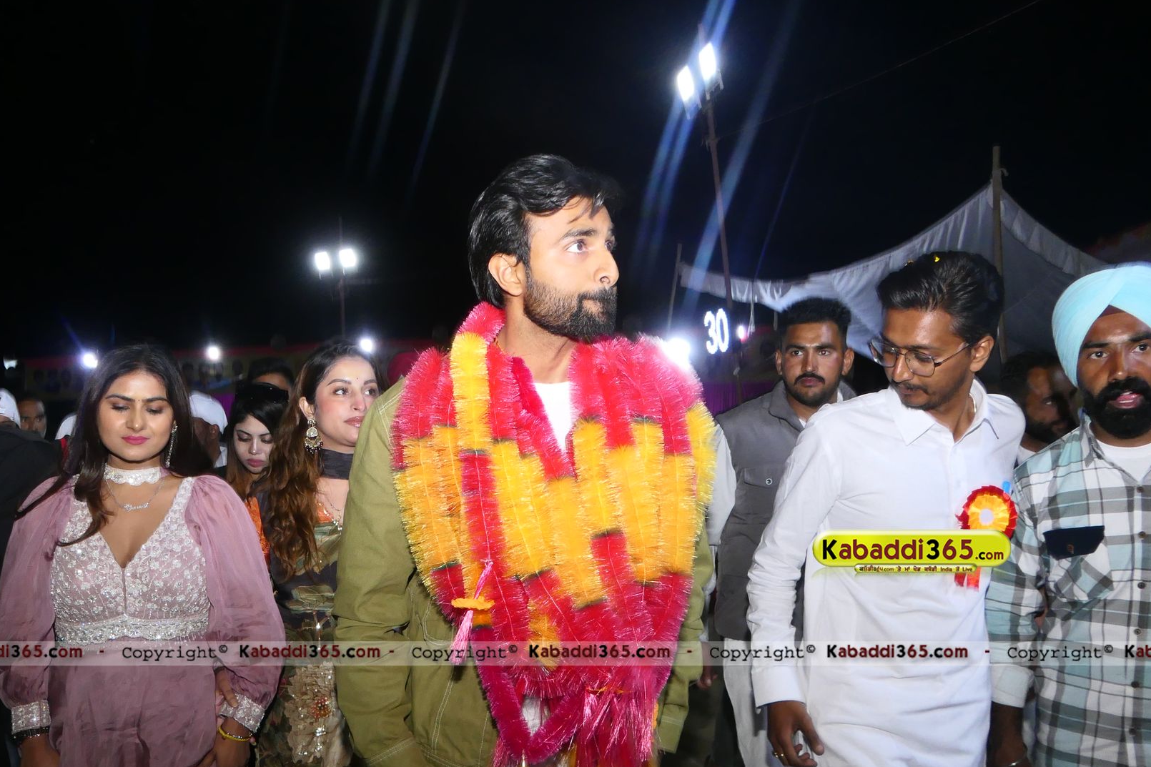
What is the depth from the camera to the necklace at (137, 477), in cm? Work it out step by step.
Edge pixels: (103, 474), (163, 476)
True span across the line of sight ≈ 12.0 cm
Span in the image = √((163 - 103)² + (476 - 474)²) = 60 px
Focal length ≈ 1070 px
Distance = focal length × true span / span in the image = 1070 × 12.0 / 60 = 214.0 cm
